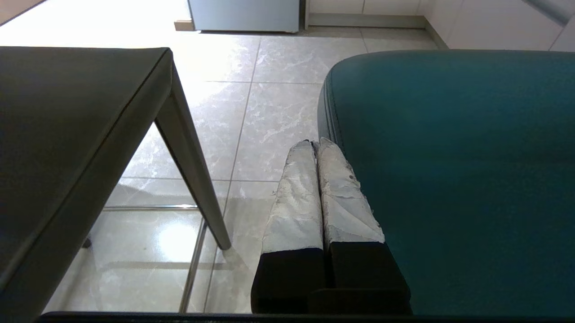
Now find how far the surface at (123, 305) is from the surface at (327, 48). Reply in plain English.
Answer:
57 inches
In terms of distance from the camera, does the surface at (156, 163) exceed the dark stool @ (68, 130)? True or false?
Answer:
True
Given 3.9 inches, is the surface at (6, 299) nearer the camera than that? True or false?
Answer:
False
Verify: the surface at (123, 305) has smaller depth from the camera than the surface at (54, 120). True or false?
Answer:
False
What's the distance to the surface at (327, 48) from the camera position? Reply in plain English.
Answer:
The surface at (327, 48) sits about 62 inches away.
i need the depth for the surface at (358, 48)
Reply in plain English.
Answer:
Roughly 62 inches.
Tell me the distance between the camera and the surface at (113, 172). Reply in plain English.
Answer:
11 inches, roughly.
